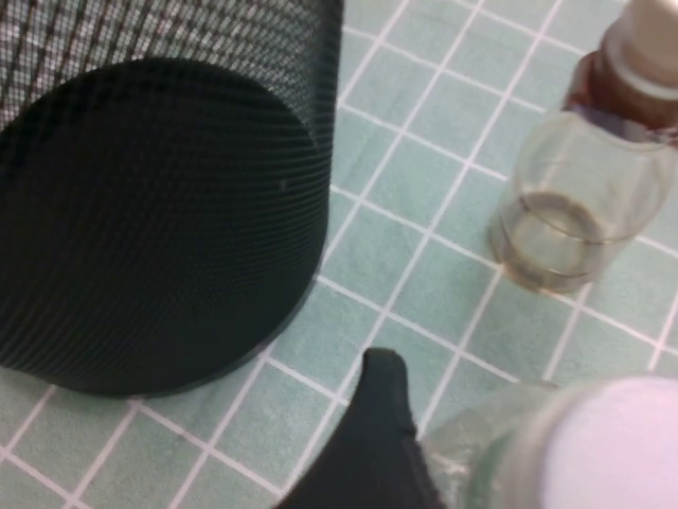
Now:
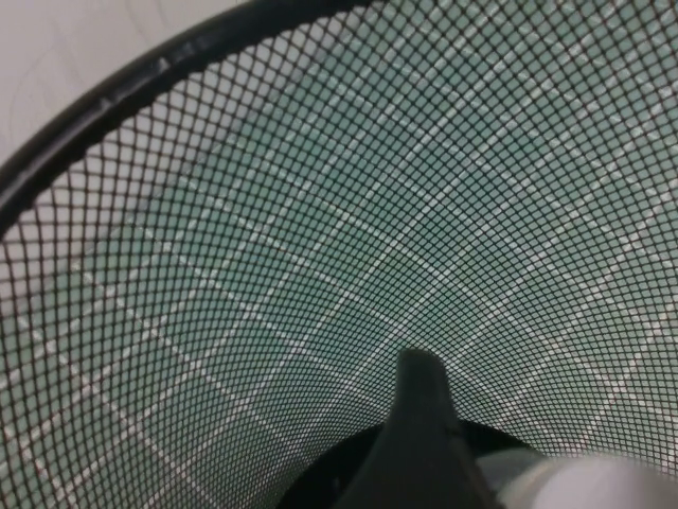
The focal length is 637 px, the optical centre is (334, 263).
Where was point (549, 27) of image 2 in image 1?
out of view
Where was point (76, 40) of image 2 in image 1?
out of view
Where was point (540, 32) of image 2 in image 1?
out of view
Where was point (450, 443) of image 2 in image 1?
on the gripper
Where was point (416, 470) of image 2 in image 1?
on the gripper
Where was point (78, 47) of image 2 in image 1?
out of view
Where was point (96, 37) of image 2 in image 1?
out of view
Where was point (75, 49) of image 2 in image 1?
out of view
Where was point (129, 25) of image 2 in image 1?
out of view
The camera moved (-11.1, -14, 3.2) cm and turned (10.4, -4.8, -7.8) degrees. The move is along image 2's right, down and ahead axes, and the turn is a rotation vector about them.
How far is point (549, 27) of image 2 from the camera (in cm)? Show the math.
In image 1: out of view, so can't triangulate
Depth by eye ~ 51.2 cm
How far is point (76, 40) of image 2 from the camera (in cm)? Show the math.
In image 1: out of view, so can't triangulate
Depth by eye ~ 35.8 cm
